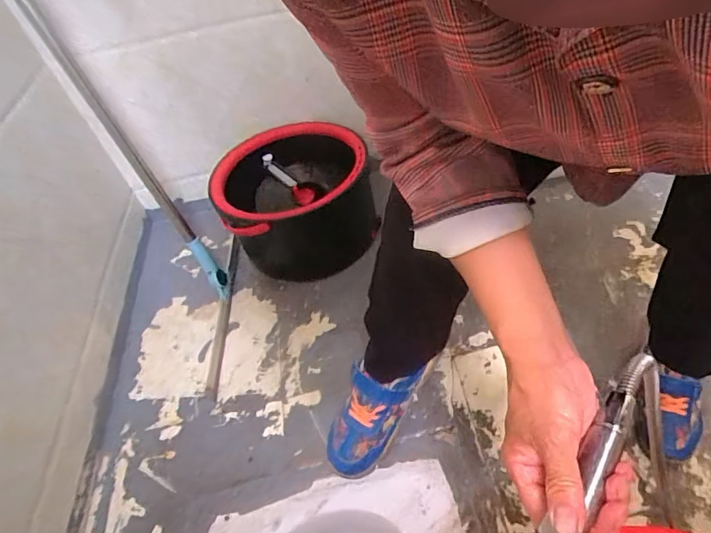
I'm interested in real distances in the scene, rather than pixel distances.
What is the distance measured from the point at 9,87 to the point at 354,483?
83.0 cm

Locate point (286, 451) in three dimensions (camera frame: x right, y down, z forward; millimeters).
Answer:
(-105, 287, 748)

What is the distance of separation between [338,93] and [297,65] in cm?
9.2

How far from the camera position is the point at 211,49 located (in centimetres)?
91.2

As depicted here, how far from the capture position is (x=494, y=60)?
0.208 metres

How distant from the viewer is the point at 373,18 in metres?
0.228

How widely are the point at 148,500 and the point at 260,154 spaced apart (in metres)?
0.648

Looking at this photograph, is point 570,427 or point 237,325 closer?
point 570,427

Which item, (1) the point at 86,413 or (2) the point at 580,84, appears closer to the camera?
(2) the point at 580,84

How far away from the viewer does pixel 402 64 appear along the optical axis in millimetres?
249

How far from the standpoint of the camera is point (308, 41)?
0.892 m

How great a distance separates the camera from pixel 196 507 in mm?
728

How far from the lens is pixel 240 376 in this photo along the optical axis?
84.5cm

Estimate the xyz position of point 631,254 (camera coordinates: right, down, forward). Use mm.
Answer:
(660, -28, 1071)

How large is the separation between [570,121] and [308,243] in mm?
781

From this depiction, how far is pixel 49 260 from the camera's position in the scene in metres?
0.792

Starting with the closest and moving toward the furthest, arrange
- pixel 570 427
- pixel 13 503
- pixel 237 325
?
1. pixel 570 427
2. pixel 13 503
3. pixel 237 325

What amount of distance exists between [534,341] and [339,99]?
740 millimetres

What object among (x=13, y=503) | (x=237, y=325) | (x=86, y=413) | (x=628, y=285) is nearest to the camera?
(x=13, y=503)

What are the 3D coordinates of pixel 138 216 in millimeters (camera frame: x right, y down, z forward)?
(-475, -111, 1102)

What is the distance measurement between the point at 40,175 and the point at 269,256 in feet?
1.274

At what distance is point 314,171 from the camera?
1.018 m

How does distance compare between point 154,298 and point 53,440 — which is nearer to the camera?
point 53,440
